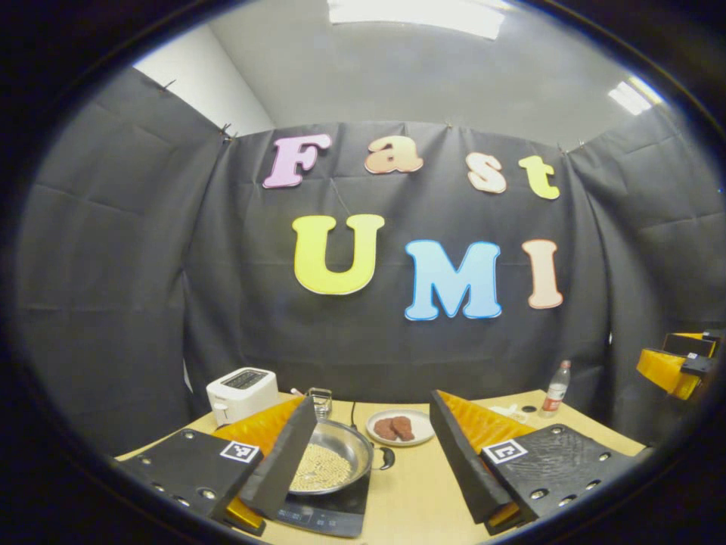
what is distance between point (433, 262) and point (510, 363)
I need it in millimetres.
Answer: 550 millimetres
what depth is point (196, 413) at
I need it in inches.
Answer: 27.0 inches
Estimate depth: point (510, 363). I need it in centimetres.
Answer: 74.7 centimetres
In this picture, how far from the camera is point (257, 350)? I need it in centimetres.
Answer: 83.1 centimetres
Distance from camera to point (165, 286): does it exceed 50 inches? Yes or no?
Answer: No
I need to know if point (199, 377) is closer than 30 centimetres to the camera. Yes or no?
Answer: No
